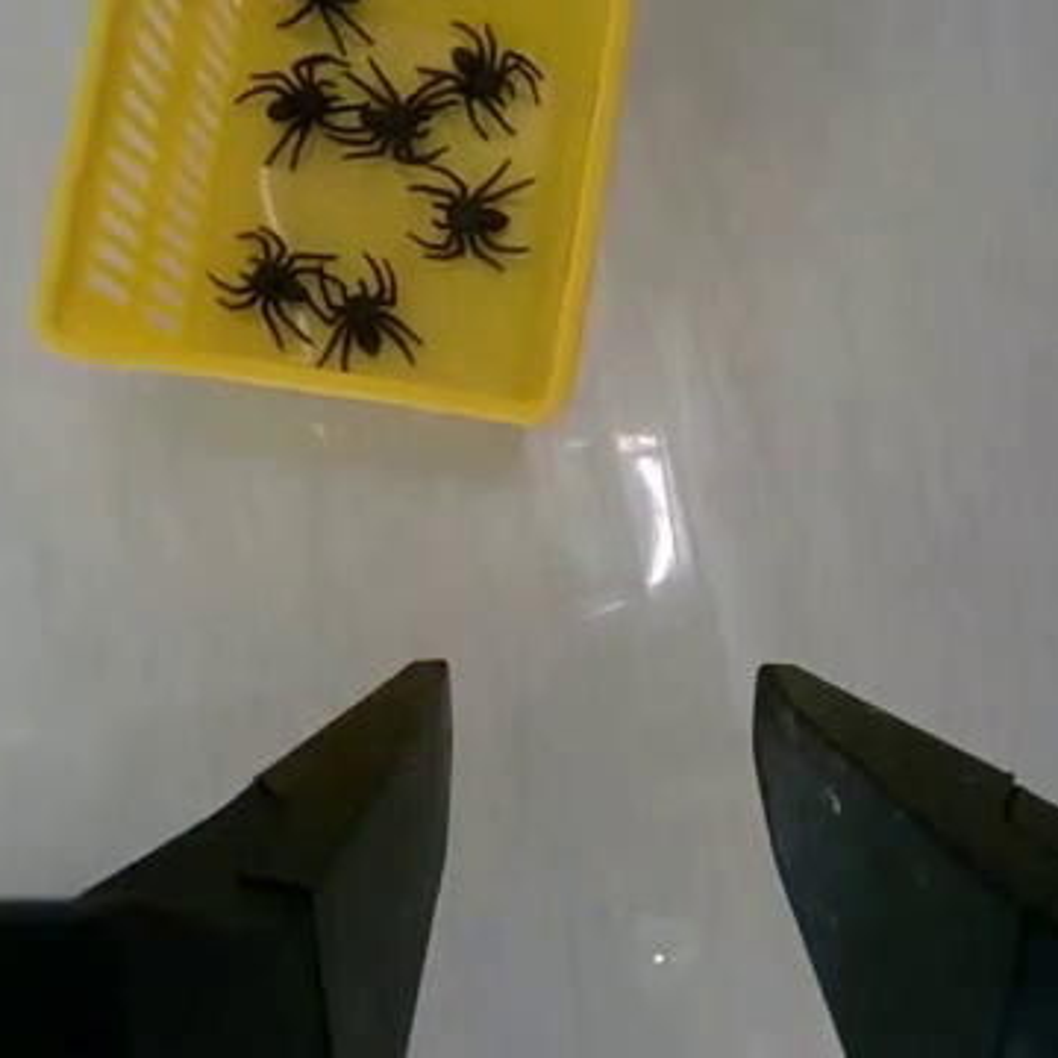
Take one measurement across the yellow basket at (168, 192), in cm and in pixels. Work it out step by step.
Physical span ≈ 11.2 cm
Opposite edges: (69, 141), (599, 215)
Span in pixels = √((599 − 69)² + (215 − 141)²) = 535 px
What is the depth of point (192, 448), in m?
0.251
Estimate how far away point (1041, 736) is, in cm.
24.9
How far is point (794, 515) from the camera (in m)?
0.252
